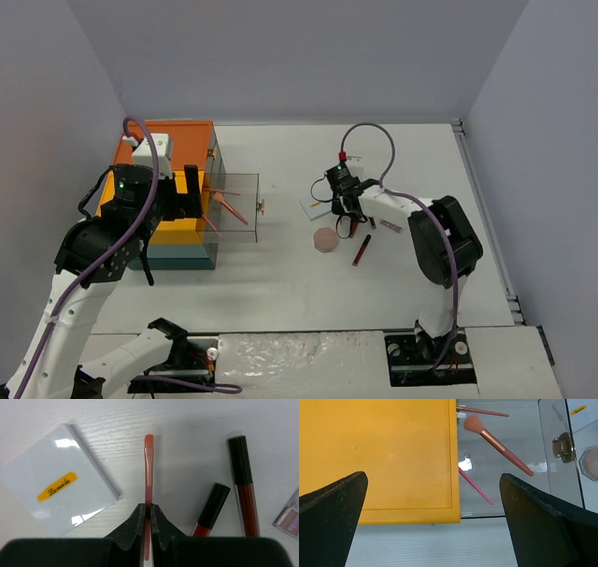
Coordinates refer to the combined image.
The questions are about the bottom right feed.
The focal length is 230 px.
Would the tool's pointing direction hit within 2 inches of the orange-and-yellow-topped box near [358, 441]?
Answer:
No
What direction, left or right, puts the gripper in line with the fluffy-headed brush near [496, 444]?
Answer:
Right
Could you estimate how far the orange-and-yellow-topped box near [358, 441] is from the camera?
Answer:
9.9 inches
